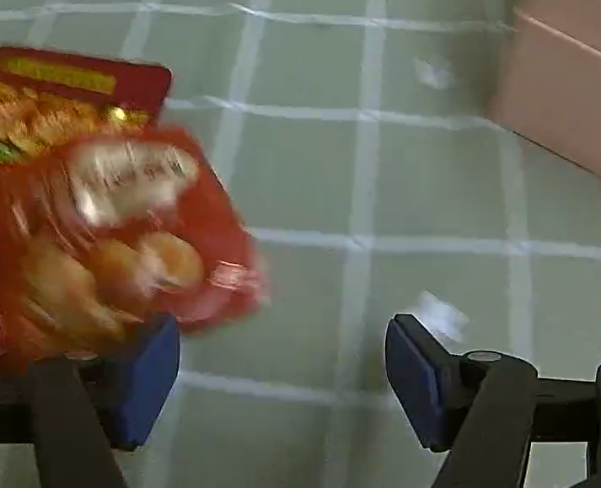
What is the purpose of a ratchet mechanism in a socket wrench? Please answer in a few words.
Allowing turning force in one direction only
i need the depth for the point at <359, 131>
Approximately 21.5 cm.
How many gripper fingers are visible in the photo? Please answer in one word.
Two
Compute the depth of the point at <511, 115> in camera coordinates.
Approximately 20.4 cm.
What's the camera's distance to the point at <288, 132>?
Approximately 21.6 cm.
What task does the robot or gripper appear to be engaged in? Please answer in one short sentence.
It appears to be handling packaged food on a table.
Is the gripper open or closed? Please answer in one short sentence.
The gripper is open.
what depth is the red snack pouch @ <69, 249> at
Approximately 15.5 cm.
